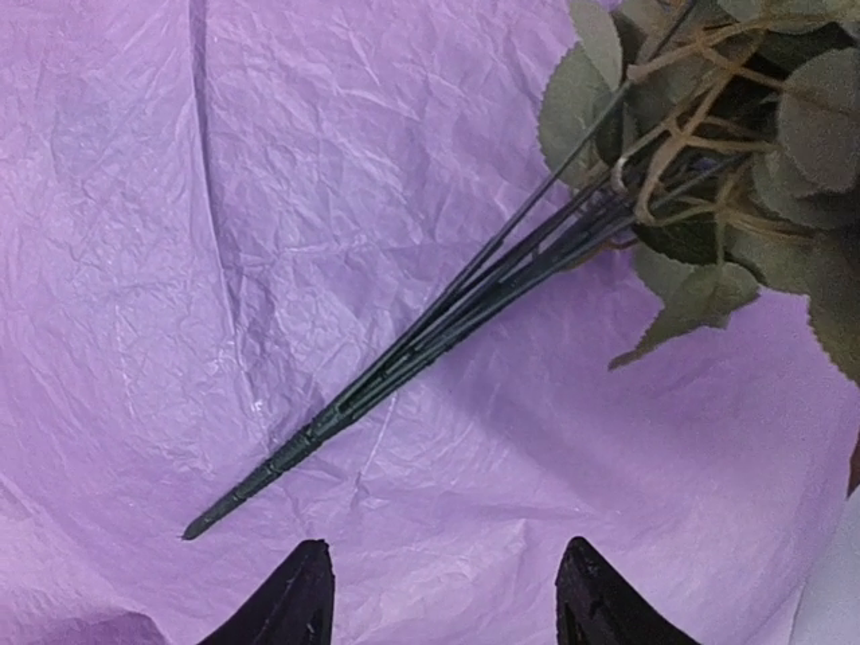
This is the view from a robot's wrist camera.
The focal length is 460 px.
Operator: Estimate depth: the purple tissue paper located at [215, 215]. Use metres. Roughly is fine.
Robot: 0.14m
